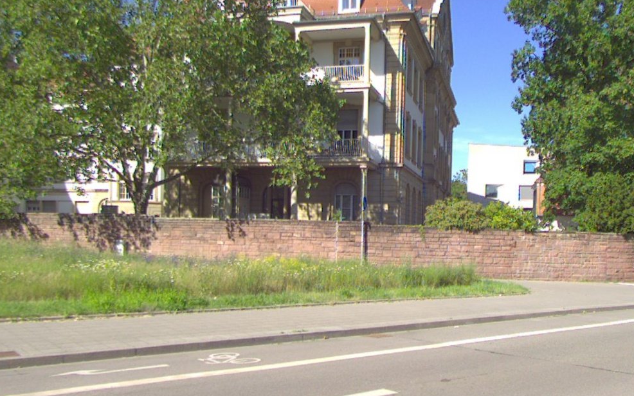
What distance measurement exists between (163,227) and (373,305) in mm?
18167

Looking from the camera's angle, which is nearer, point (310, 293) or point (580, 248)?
point (310, 293)

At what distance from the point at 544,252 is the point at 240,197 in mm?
20085

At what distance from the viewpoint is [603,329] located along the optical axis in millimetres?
12621

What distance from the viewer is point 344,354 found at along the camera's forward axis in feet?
30.2

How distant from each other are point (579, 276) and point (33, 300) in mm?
24491

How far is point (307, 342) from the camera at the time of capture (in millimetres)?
10408

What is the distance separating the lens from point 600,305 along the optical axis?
57.1 ft

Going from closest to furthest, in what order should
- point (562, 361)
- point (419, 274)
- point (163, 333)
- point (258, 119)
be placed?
point (562, 361), point (163, 333), point (419, 274), point (258, 119)

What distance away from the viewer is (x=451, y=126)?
73.8m

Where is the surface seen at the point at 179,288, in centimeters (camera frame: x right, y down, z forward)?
(-319, 204, 1478)

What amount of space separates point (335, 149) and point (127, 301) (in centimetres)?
2810

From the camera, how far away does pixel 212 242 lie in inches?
1184

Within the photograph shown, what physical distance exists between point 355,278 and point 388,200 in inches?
902

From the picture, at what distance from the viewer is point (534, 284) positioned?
24103 millimetres

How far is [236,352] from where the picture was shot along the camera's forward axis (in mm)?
9319

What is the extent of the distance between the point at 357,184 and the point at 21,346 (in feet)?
111

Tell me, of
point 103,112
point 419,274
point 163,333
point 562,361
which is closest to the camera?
point 562,361

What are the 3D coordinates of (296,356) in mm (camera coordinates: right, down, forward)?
(-288, 2197, 9061)

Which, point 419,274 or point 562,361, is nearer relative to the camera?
point 562,361

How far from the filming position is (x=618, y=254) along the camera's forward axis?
1181 inches

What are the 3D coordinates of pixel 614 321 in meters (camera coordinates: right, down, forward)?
(6.78, 2.71, 14.16)
